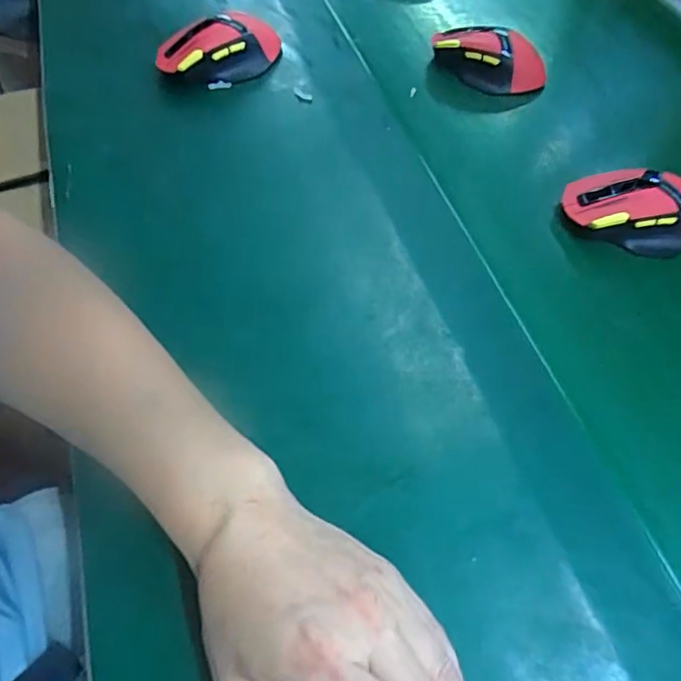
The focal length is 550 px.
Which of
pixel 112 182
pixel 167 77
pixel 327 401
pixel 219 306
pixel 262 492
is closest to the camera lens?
pixel 262 492

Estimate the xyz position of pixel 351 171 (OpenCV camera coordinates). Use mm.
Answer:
(11, -151, 483)

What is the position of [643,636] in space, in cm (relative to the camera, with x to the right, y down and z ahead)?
(16.0, 15.5, 28.5)

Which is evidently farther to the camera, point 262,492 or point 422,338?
point 422,338

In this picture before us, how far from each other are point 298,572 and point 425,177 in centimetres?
33.4

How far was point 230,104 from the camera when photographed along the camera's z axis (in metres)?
0.525

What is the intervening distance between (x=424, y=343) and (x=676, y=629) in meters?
0.213

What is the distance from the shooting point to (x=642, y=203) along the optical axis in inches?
15.86

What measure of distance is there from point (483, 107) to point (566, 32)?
18.4 cm

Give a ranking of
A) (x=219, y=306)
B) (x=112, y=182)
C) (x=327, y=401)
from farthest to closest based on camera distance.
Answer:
(x=112, y=182) → (x=219, y=306) → (x=327, y=401)

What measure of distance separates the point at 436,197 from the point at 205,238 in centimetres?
19.4

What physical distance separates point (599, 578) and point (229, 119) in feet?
1.554

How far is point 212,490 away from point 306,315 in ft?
0.518

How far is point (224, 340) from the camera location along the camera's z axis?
39.1cm

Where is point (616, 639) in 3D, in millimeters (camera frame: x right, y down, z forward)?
(144, 155, 283)

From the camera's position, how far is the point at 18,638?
0.361 metres

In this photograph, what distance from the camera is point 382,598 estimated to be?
24.4cm

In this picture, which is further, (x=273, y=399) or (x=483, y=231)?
(x=483, y=231)

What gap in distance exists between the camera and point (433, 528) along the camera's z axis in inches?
12.32

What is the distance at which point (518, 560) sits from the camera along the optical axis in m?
0.305

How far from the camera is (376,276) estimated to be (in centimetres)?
40.3

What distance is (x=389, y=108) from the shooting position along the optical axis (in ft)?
1.668

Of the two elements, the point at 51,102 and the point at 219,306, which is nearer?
the point at 219,306
